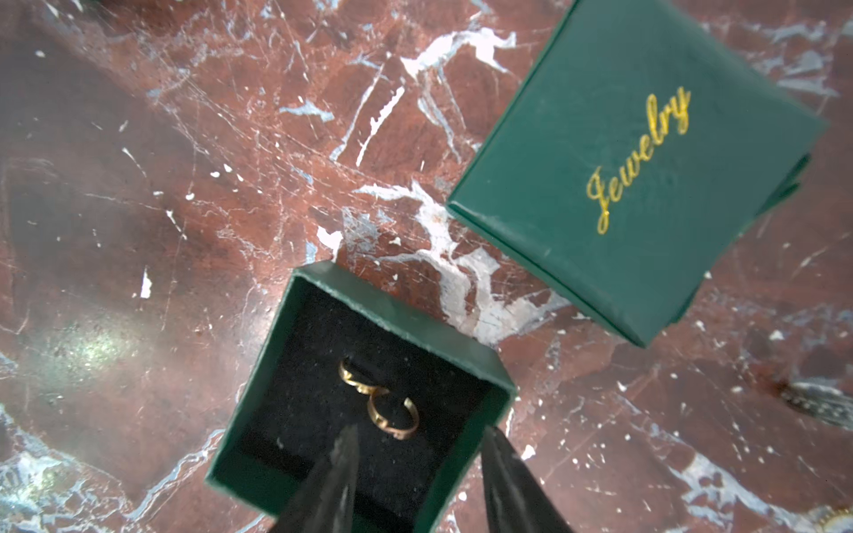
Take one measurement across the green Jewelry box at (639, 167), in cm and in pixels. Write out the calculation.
True size ≈ 8.2 cm
Edges: (524, 81), (734, 238)
Size in the image = sqrt((734 - 524)^2 + (238 - 81)^2) = 262 px
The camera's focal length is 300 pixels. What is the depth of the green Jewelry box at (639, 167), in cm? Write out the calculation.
Depth = focal length * true size / size in the image = 300 * 8.2 / 262 = 9.4 cm
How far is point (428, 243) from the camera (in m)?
0.125
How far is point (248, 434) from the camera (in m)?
0.122
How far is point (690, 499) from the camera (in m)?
0.132
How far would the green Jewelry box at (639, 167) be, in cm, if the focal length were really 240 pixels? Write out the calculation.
Depth = focal length * true size / size in the image = 240 * 8.2 / 262 = 7.5 cm
